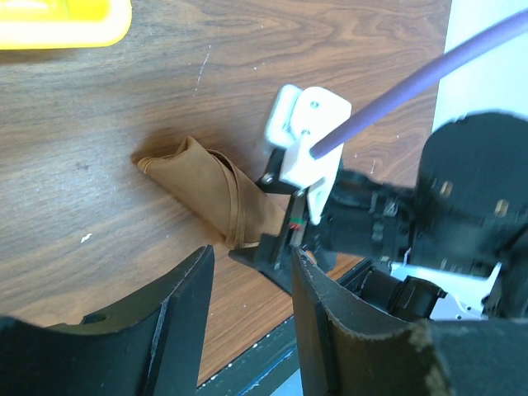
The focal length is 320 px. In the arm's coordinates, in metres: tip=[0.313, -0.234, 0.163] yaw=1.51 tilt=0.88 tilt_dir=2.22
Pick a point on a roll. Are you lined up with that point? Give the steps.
Roll: pixel (210, 186)
Where the gripper would land if lowered straight down: (129, 187)
Gap right in the picture ≈ 0.055 m
Gap up in the picture ≈ -0.003 m
Picture right, in the arm's axes = (cos(yaw), sin(yaw)) = (cos(1.51), sin(1.51)) = (0.061, 0.998)
Picture up, in the arm's axes = (-sin(yaw), cos(yaw)) = (-0.998, 0.061)
Move = gap right * picture right + gap up * picture up = 0.055 * (0.061, 0.998) + (-0.003) * (-0.998, 0.061) = (0.006, 0.055) m
Target = tip + move = (0.313, -0.234) + (0.006, 0.055) = (0.319, -0.179) m
Length of the move = sqrt(0.006^2 + 0.055^2) = 0.055 m
Lined up (within 0.02 m)? 0.055 >= 0.02, so no
